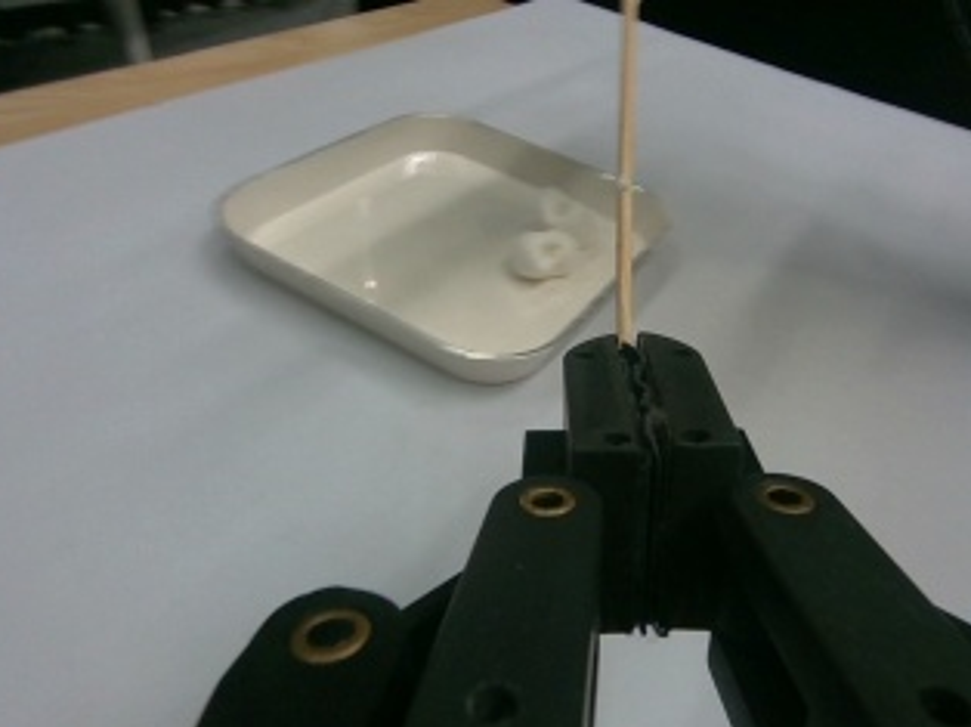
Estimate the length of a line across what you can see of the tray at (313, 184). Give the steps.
Physical span ≈ 14.7 cm
Opposite edges: (299, 158), (595, 306)
Apparent span = √((595 - 299)² + (306 - 158)²) = 331 px
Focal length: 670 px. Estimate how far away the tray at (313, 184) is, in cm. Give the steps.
Distance = focal length · physical span / apparent span = 670 · 14.7 / 331 = 29.8 cm
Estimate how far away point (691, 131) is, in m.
0.43
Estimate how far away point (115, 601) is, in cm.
16.4
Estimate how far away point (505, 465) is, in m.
0.21
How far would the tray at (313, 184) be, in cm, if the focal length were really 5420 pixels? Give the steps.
Distance = focal length · physical span / apparent span = 5420 · 14.7 / 331 = 240.7 cm
